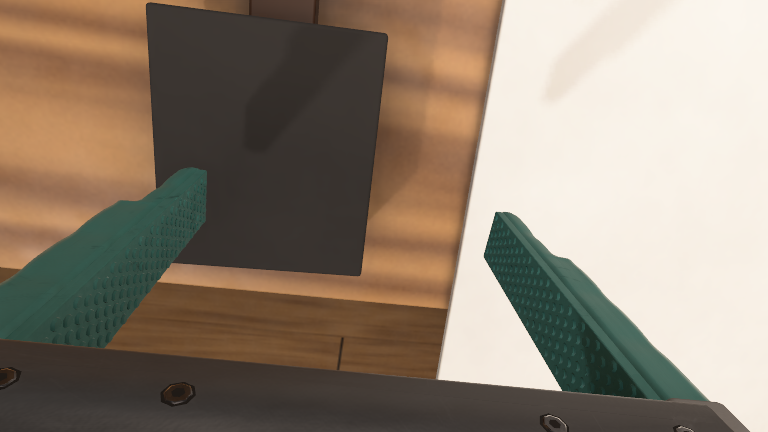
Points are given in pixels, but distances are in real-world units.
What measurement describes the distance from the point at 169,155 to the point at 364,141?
0.097 meters

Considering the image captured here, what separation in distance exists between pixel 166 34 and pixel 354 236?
13.2 centimetres

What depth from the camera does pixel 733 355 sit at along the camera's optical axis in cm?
37.7

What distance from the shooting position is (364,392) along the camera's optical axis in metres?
0.073

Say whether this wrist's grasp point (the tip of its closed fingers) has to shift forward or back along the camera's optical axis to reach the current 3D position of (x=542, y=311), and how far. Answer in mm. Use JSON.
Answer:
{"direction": "back", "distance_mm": 53}

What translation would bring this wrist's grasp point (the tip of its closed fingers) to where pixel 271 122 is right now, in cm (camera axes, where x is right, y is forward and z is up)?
(-4.1, 1.7, 4.6)

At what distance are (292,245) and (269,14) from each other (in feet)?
0.407

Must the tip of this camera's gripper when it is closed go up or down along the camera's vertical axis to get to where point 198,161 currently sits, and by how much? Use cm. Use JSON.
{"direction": "up", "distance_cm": 2.7}

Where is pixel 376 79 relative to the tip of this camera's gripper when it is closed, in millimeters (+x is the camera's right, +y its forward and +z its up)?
(10, 14, 66)

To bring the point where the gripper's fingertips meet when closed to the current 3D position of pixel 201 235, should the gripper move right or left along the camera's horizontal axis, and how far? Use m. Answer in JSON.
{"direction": "left", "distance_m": 0.083}

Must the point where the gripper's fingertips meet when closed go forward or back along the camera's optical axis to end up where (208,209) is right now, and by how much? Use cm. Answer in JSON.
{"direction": "forward", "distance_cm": 3.1}

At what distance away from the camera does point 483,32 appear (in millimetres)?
281

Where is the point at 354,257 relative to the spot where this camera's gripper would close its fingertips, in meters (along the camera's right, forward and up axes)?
(-0.002, 0.047, -0.023)

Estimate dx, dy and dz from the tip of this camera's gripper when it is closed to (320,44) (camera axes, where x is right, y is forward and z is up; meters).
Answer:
(-0.016, 0.006, 0.080)

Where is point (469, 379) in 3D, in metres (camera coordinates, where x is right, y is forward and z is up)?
(0.068, 0.366, -0.131)

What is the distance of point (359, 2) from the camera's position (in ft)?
0.885

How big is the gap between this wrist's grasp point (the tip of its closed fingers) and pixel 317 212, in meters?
0.042

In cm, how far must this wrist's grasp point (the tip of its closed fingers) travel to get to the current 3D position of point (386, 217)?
11.3

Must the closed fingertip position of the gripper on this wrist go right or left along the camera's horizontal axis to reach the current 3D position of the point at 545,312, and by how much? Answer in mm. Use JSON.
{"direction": "right", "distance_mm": 68}

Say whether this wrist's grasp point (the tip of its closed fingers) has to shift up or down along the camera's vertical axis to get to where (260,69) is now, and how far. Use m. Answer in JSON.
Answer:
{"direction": "up", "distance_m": 0.069}
